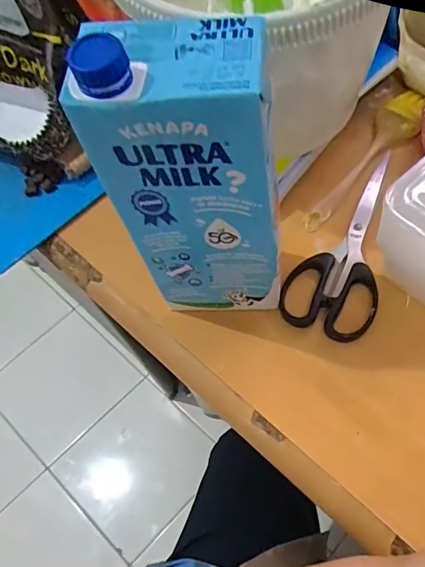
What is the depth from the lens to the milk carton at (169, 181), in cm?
29.6
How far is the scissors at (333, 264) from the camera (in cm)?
39.7
